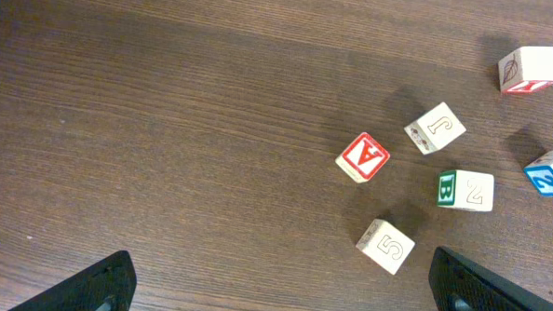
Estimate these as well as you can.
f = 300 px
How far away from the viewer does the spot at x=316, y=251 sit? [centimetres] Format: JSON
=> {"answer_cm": 26.2}
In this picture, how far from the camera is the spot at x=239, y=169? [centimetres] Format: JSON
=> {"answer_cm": 27.7}
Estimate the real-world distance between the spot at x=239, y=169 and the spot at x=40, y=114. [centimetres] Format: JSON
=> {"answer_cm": 19.8}
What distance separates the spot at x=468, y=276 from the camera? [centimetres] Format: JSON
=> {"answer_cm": 7.5}
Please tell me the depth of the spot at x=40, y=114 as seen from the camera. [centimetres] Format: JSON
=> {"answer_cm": 29.1}
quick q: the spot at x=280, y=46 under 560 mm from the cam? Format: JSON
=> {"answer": true}
